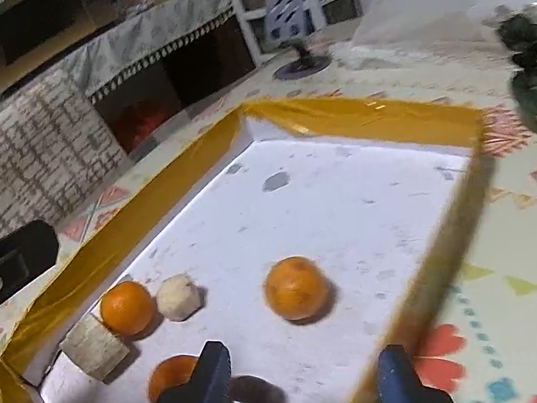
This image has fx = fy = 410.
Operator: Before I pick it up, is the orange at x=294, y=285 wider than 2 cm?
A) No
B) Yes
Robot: B
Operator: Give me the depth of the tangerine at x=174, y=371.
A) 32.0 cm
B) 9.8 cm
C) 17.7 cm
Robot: C
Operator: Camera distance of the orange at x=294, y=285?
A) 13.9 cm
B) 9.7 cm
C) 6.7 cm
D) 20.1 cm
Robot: D
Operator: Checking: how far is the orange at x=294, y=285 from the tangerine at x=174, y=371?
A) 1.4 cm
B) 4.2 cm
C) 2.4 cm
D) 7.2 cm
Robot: D
